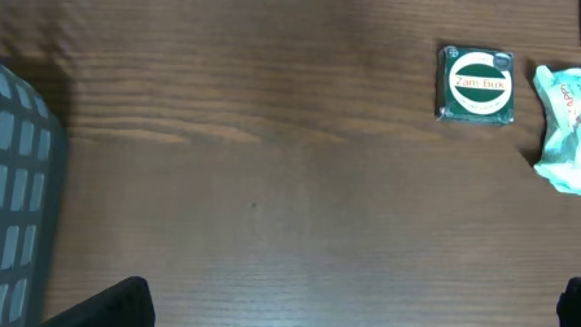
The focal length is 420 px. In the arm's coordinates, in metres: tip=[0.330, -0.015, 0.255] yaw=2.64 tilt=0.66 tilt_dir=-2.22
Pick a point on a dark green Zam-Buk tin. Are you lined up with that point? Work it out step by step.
Dark green Zam-Buk tin: pixel (474, 69)
Spot straight below the gripper: (314, 254)
Error right in the image ~ 0.131 m
Error up in the image ~ 0.158 m
Image right, in the arm's axes = (cos(yaw), sin(yaw)) = (cos(2.64), sin(2.64)) = (-0.877, 0.481)
Image up, in the arm's axes = (-sin(yaw), cos(yaw)) = (-0.481, -0.877)
Move = error right * image right + error up * image up = 0.131 * (-0.877, 0.481) + 0.158 * (-0.481, -0.877) = (-0.191, -0.076) m
Target = tip + move = (0.330, -0.015) + (-0.191, -0.076) = (0.139, -0.091) m
Distance to move = sqrt((-0.191)**2 + (-0.076)**2) = 0.206 m
Lined up (within 0.02 m)? 0.206 >= 0.02, so no
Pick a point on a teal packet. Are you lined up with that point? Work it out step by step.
Teal packet: pixel (572, 90)
Spot straight below the gripper: (314, 254)
Error right in the image ~ 0.221 m
Error up in the image ~ 0.144 m
Image right, in the arm's axes = (cos(yaw), sin(yaw)) = (cos(2.64), sin(2.64)) = (-0.877, 0.481)
Image up, in the arm's axes = (-sin(yaw), cos(yaw)) = (-0.481, -0.877)
Move = error right * image right + error up * image up = 0.221 * (-0.877, 0.481) + 0.144 * (-0.481, -0.877) = (-0.263, -0.020) m
Target = tip + move = (0.330, -0.015) + (-0.263, -0.020) = (0.067, -0.035) m
Distance to move = sqrt((-0.263)**2 + (-0.020)**2) = 0.264 m
Lined up (within 0.02 m)? 0.264 >= 0.02, so no
